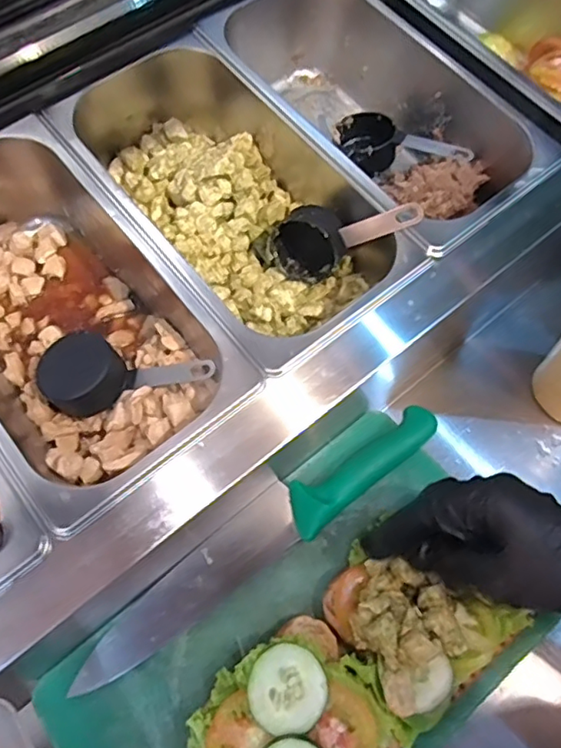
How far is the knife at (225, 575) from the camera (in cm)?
41.8
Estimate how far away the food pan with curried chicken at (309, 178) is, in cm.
49.6
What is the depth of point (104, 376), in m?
0.44
